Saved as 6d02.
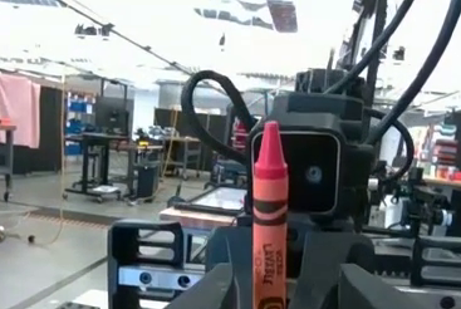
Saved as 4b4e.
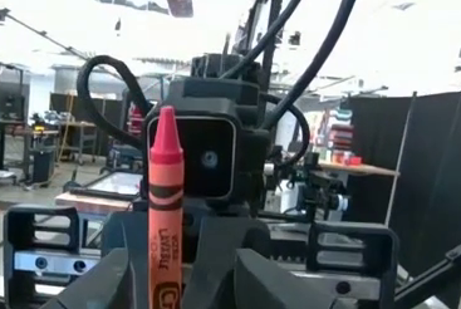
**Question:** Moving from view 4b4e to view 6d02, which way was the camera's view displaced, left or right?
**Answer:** left

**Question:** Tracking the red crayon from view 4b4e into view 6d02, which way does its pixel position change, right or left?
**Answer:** right

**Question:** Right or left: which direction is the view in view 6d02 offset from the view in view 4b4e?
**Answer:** left

